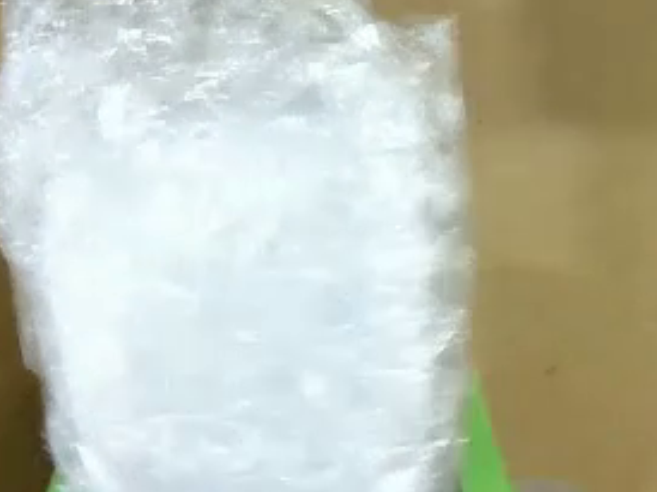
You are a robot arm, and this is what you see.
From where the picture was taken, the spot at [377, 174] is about 9.3 centimetres away.
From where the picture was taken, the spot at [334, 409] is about 10.1 centimetres away.
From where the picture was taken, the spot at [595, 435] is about 18.5 centimetres away.
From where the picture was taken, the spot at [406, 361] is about 10.0 centimetres away.
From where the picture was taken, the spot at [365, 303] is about 9.8 centimetres away.
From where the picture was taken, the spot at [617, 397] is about 18.1 centimetres away.
